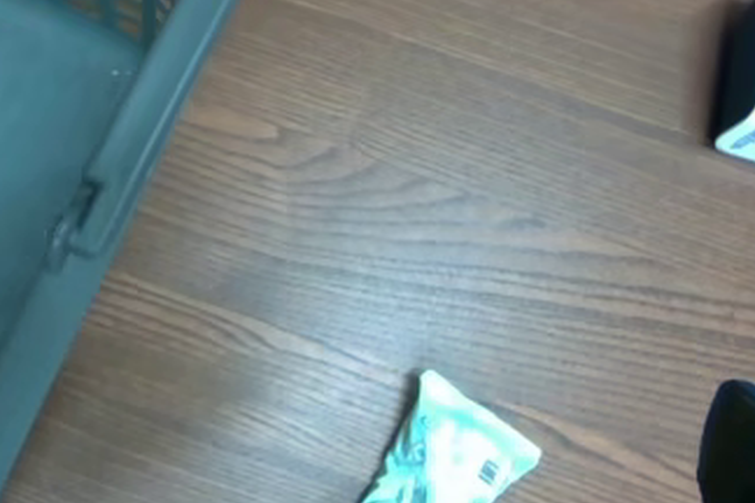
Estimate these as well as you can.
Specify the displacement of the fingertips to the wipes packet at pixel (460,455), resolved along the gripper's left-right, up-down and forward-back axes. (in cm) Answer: right 10 / down 28 / forward 25
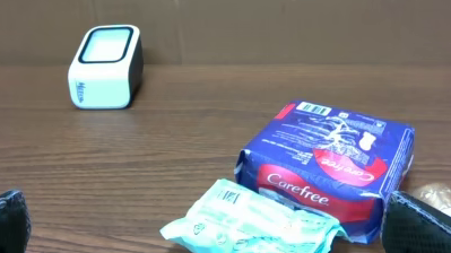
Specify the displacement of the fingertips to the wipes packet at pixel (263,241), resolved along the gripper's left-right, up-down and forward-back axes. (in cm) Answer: right 4 / down 15 / forward 12
